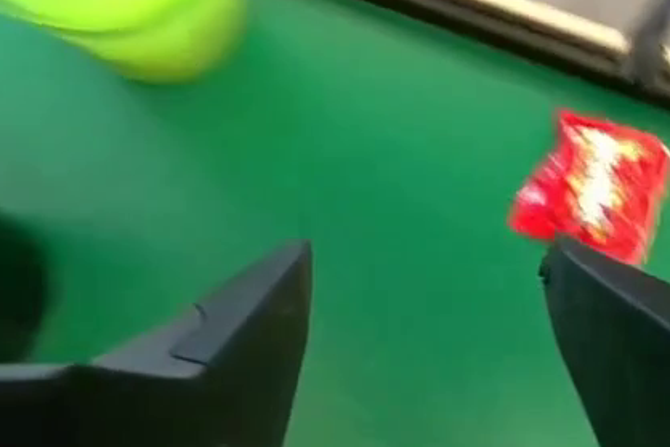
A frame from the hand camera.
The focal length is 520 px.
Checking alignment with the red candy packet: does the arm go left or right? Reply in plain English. Hmm, right.
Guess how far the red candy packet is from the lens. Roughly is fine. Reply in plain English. Estimated at 29 centimeters.
